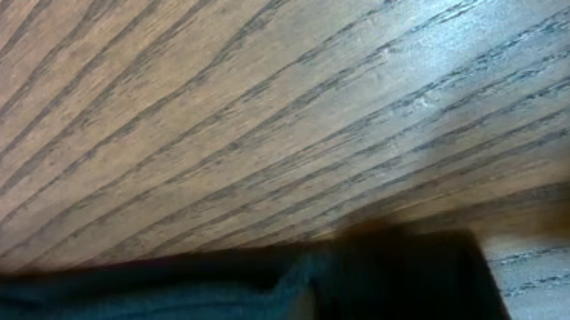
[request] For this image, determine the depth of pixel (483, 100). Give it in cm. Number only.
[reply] 8.7
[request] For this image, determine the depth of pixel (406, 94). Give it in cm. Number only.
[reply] 9.4
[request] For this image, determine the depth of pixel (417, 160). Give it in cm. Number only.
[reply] 9.8
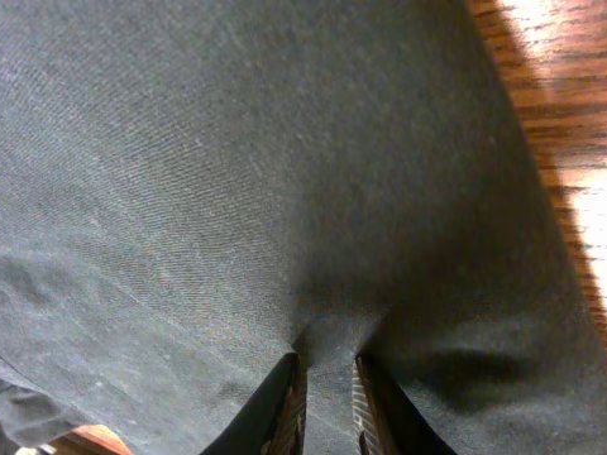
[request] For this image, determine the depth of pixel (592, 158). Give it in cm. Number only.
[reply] 6.9
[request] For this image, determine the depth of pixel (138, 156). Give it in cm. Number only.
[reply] 10.8
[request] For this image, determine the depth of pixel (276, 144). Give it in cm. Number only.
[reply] 9.0
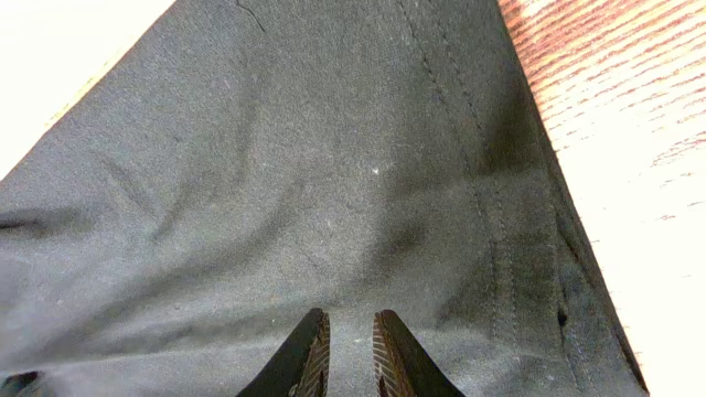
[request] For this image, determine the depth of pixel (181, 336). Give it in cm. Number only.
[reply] 22.7
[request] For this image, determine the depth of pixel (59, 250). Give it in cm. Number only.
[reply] 22.6
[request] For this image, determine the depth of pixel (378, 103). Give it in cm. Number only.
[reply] 11.6
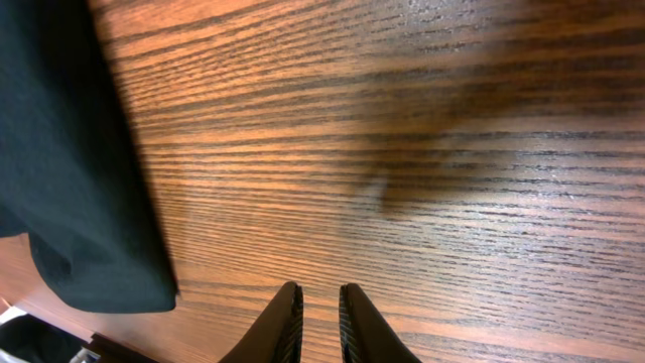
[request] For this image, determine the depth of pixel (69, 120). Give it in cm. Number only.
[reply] 12.1
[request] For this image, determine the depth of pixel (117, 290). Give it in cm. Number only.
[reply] 21.0
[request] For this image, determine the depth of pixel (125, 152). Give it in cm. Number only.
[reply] 14.3
